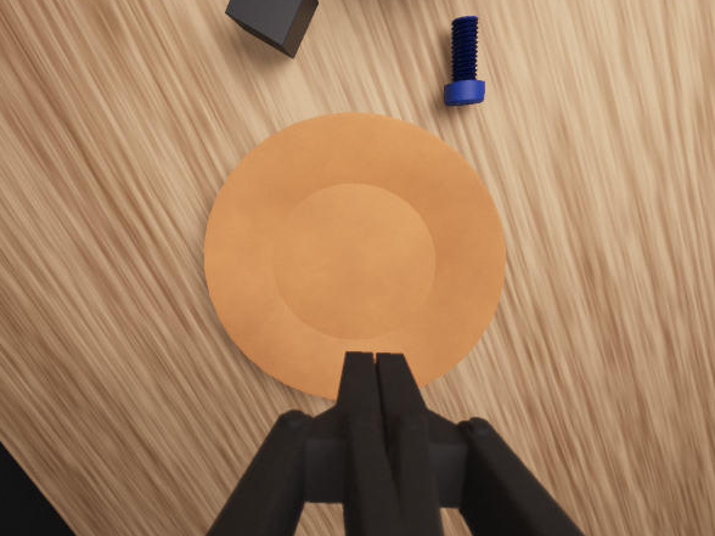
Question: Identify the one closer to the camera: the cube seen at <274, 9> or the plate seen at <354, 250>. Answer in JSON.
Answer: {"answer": "cube"}

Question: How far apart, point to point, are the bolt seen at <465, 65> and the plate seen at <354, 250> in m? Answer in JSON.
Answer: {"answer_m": 0.138}

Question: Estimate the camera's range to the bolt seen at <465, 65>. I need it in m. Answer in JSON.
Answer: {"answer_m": 0.237}

